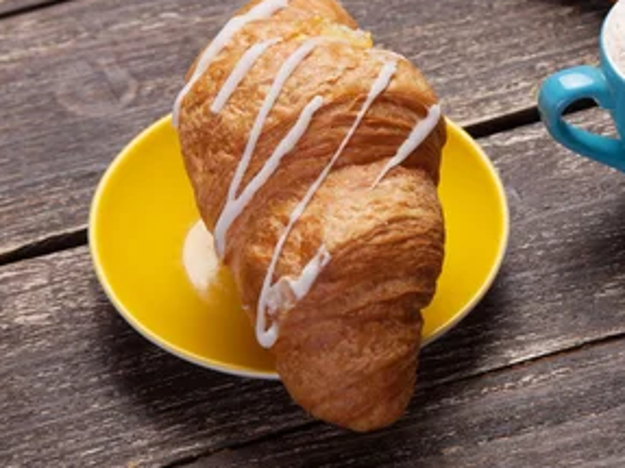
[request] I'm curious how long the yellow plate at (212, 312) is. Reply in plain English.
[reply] Based on the photo, the length of the yellow plate at (212, 312) is estimated at 14.2 centimeters.
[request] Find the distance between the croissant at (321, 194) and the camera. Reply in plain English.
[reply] The camera depth at the croissant at (321, 194) is 83.9 centimeters.
